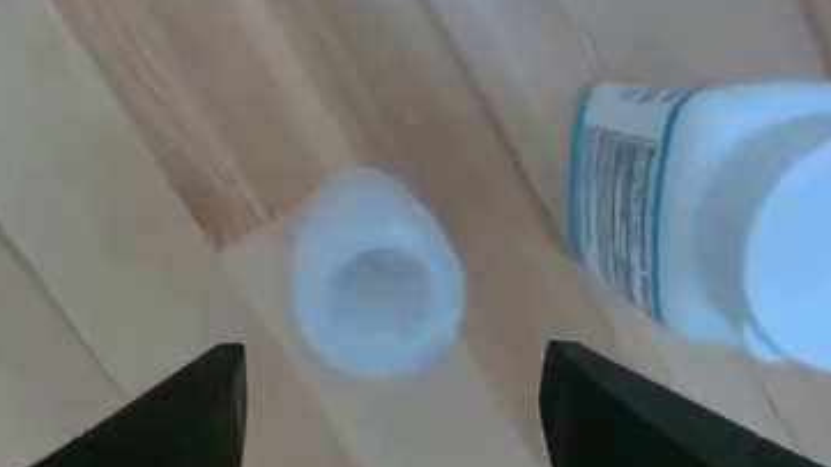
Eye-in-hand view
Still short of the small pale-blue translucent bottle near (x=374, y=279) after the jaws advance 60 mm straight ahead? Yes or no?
no
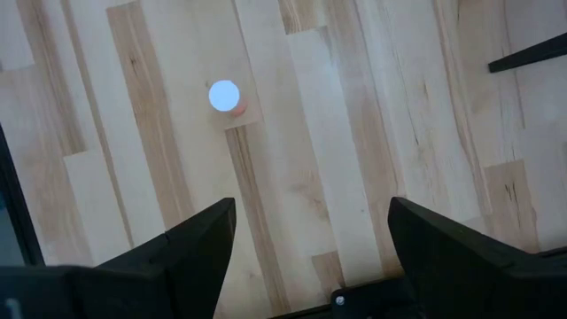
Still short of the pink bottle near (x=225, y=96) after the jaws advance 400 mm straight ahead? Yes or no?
no
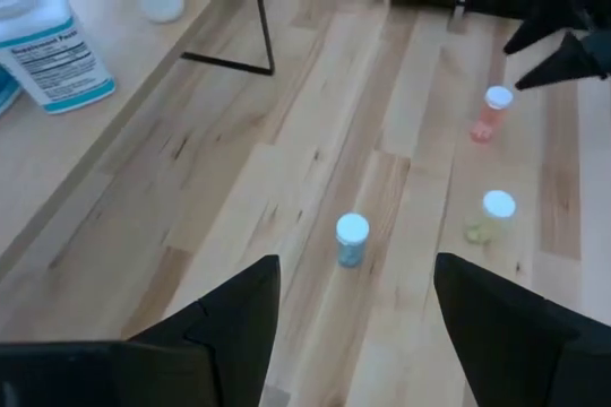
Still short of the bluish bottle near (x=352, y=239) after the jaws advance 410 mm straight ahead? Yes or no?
no
